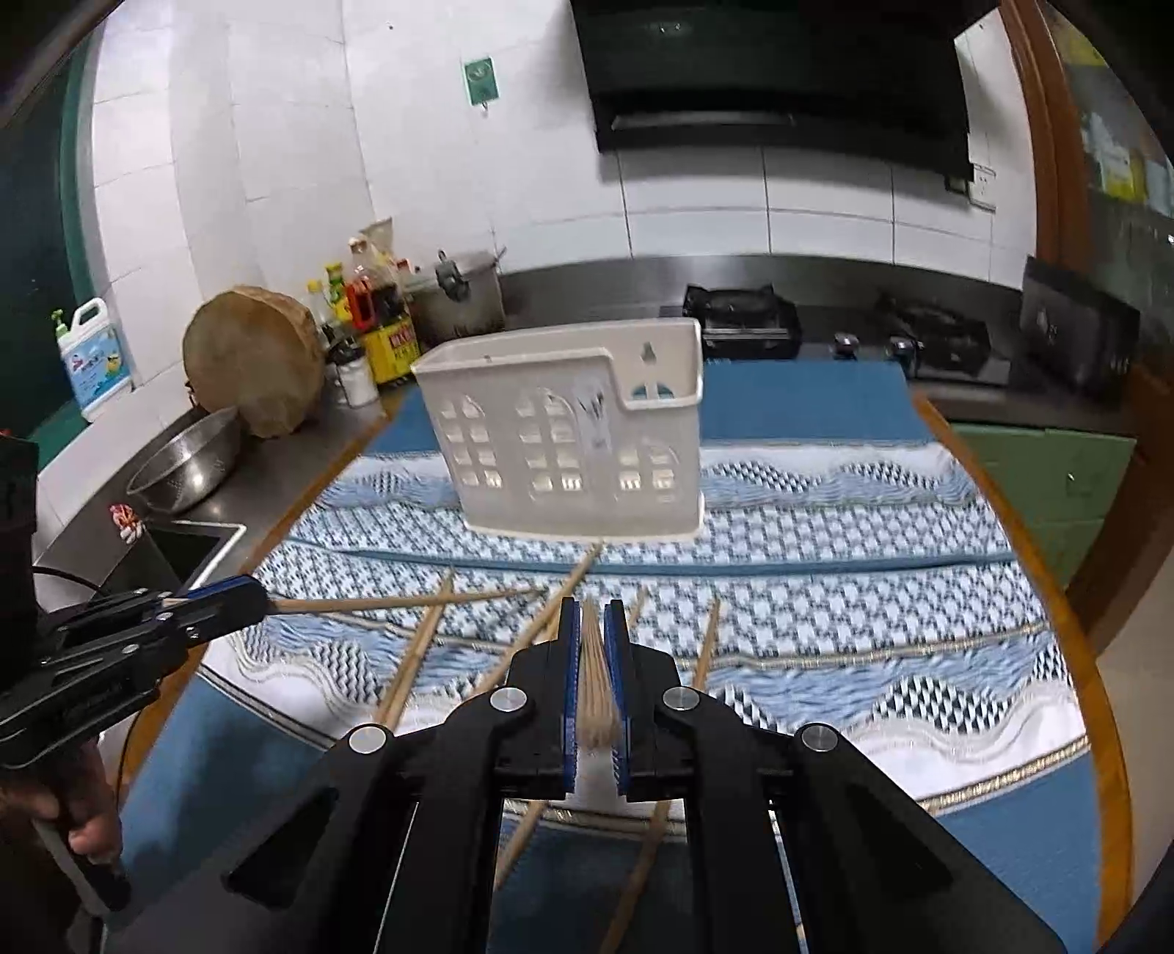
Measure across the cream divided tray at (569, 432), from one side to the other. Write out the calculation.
Physical span ≈ 15.6 cm
Edge pixels: (555, 327), (565, 539)
Span in pixels = √((565 - 555)² + (539 - 327)²) = 212 px
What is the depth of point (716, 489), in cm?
36.4
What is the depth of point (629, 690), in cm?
8.3
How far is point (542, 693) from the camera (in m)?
0.083
